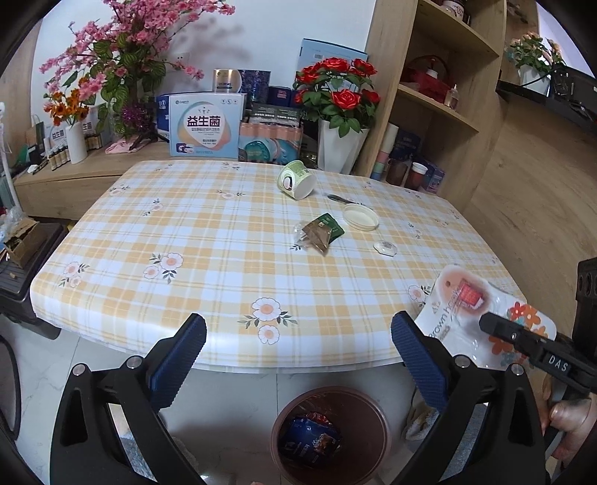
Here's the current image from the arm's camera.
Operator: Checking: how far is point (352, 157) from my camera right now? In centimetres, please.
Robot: 72.5cm
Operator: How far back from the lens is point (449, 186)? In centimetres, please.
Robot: 80.7cm
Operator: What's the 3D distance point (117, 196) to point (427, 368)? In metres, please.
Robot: 0.640m
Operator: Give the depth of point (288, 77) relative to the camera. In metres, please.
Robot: 0.788m
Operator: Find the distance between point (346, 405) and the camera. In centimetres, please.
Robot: 47.9cm
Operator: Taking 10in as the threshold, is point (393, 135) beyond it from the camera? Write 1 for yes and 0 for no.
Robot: 1
